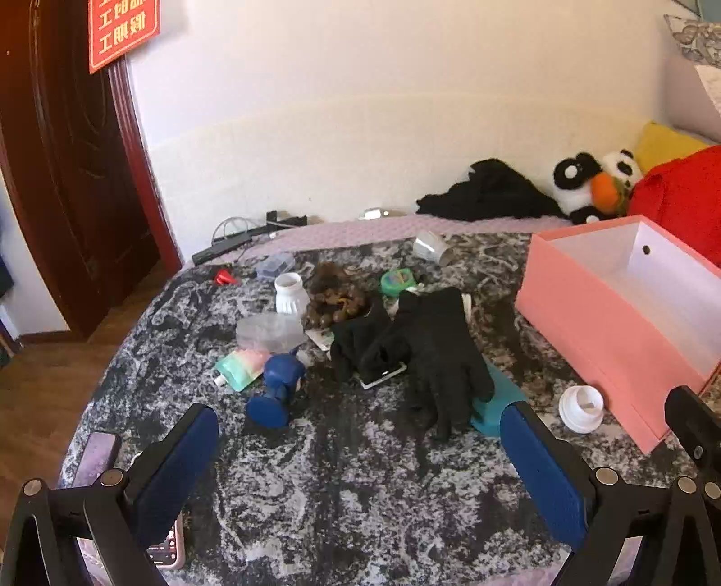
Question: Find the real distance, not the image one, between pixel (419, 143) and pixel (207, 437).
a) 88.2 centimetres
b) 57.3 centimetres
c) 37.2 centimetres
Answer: a

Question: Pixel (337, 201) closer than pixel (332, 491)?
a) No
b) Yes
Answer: a

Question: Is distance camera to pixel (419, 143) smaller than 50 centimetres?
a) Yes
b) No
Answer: b

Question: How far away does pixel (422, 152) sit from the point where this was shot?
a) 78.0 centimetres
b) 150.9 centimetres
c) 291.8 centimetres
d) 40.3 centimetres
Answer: a

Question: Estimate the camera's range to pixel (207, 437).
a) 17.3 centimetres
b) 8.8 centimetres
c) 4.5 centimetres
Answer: b

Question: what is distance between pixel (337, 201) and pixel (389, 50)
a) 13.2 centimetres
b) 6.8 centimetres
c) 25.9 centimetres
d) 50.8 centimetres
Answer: d

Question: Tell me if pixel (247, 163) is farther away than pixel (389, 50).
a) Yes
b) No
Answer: a

